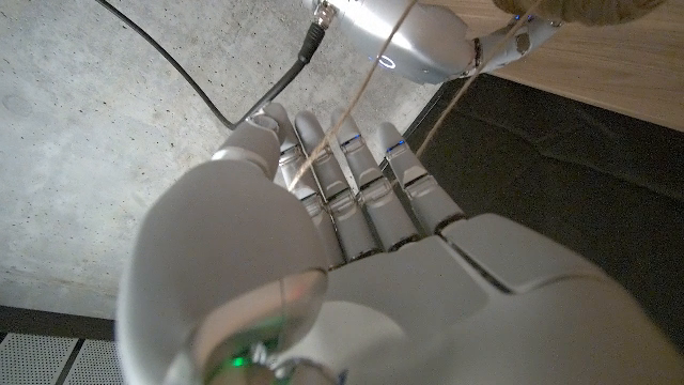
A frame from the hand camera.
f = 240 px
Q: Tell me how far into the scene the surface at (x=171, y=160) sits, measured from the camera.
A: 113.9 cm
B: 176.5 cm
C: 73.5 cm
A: C: 73.5 cm
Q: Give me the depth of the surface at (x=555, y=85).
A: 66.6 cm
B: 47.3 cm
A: B: 47.3 cm
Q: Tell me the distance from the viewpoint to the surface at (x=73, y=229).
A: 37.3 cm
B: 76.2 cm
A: B: 76.2 cm
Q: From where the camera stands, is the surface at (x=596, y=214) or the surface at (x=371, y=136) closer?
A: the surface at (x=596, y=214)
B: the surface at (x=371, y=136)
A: A: the surface at (x=596, y=214)
